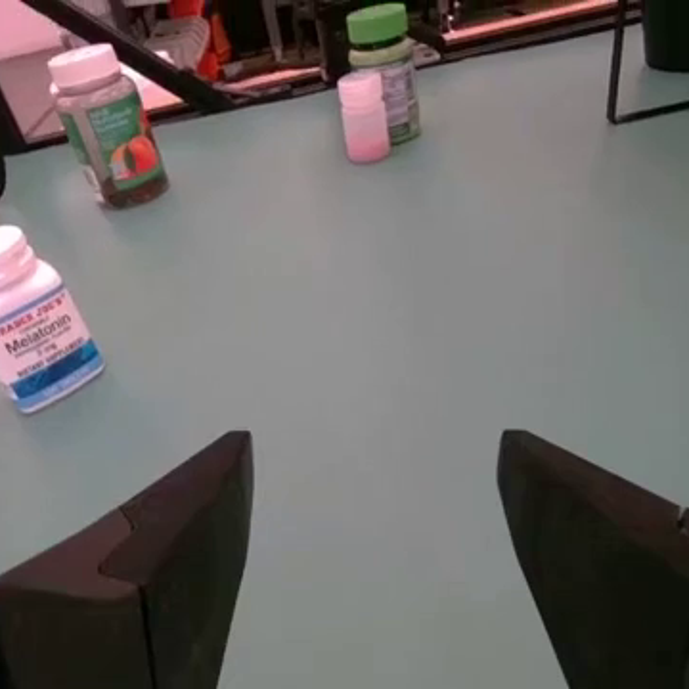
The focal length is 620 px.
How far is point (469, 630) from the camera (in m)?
0.186
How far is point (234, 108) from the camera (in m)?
0.642
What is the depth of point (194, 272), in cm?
39.7
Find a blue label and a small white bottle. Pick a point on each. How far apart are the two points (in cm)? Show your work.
Blue label: pixel (37, 389), depth ≈ 30.7 cm
Small white bottle: pixel (16, 312), depth ≈ 28.7 cm
Difference in the image plane ≈ 3.7 cm
Depth difference = 30.7 - 28.7 = 2.0 cm
Distance = √(difference in the image plane² + depth difference²) = √(3.7² + 2.0²) = 4.2 cm
